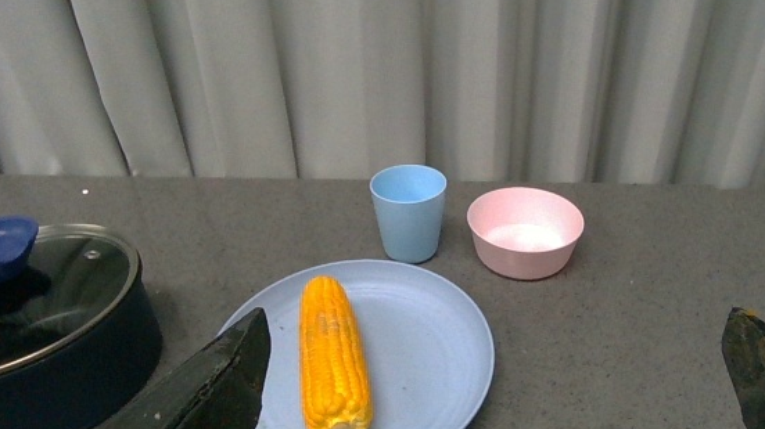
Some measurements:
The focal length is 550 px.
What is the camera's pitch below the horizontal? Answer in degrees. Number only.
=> 32
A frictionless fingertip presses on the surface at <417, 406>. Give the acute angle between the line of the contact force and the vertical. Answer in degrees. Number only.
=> 3
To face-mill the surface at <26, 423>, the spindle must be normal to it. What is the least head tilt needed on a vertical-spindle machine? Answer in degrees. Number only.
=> 83
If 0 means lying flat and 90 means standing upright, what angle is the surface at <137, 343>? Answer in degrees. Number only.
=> 86
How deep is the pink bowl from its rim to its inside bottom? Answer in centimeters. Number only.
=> 4.3
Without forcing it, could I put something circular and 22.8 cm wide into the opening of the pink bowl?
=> nope
